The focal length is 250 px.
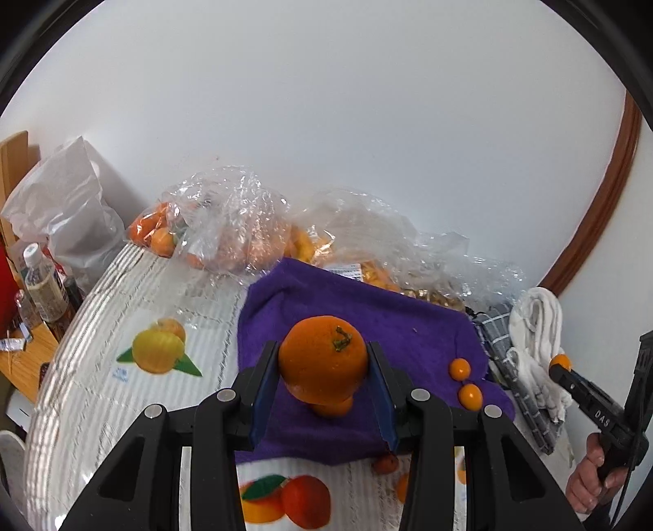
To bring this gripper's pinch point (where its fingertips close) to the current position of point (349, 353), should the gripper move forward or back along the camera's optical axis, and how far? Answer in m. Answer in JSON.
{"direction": "back", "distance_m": 0.028}

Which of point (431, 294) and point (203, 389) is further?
point (431, 294)

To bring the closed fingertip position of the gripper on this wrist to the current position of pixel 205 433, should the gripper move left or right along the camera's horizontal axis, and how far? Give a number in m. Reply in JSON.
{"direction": "left", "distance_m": 0.033}

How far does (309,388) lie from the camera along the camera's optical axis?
0.328 ft

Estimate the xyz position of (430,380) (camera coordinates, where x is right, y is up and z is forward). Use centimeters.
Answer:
(14.1, -12.7, 29.2)

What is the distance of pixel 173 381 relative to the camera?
7.19 inches

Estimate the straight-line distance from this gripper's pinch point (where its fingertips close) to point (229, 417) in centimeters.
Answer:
7.0

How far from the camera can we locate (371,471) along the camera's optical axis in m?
0.185

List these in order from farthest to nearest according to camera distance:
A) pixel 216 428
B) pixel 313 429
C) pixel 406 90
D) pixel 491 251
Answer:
pixel 491 251
pixel 406 90
pixel 313 429
pixel 216 428

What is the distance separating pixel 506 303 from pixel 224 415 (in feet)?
1.905

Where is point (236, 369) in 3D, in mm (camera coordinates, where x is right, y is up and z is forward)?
(-83, -82, 218)

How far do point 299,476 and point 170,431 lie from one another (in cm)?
15.7

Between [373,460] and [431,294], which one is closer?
[373,460]

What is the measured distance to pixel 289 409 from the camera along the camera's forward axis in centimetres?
18.4

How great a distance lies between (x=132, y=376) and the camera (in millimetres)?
165

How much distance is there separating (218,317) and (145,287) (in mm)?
98

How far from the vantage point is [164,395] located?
0.555 feet

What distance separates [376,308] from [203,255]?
0.242 m

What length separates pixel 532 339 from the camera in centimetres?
36.3

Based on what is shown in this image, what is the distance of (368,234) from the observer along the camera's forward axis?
0.362 metres

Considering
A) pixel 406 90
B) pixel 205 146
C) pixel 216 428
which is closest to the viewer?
pixel 216 428

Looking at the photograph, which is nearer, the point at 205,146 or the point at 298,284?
the point at 298,284

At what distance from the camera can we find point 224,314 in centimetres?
25.9

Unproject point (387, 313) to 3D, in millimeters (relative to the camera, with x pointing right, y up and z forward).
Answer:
(93, -44, 356)

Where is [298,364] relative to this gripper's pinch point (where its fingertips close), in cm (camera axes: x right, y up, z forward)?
(-1.0, 0.1, -3.1)

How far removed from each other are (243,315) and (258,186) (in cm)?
16.8

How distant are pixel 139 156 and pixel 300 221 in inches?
12.67
